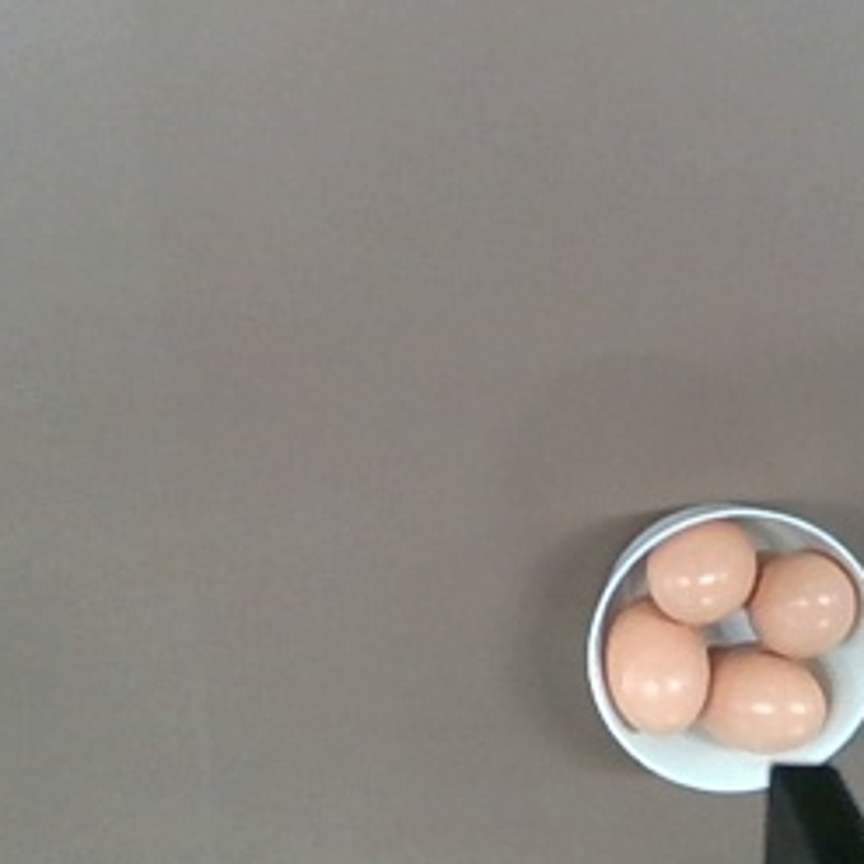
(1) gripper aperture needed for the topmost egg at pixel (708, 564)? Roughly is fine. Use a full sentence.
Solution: The breadth of the topmost egg at pixel (708, 564) is about 0.05 m.
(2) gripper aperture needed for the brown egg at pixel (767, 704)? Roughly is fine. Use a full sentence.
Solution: The breadth of the brown egg at pixel (767, 704) is about 0.05 m.
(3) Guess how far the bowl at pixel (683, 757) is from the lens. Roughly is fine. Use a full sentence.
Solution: Relative to the camera, the bowl at pixel (683, 757) sits at a depth of 0.54 m.
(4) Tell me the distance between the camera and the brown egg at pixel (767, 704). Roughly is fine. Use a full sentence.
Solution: From the lens, the brown egg at pixel (767, 704) is about 0.53 m away.
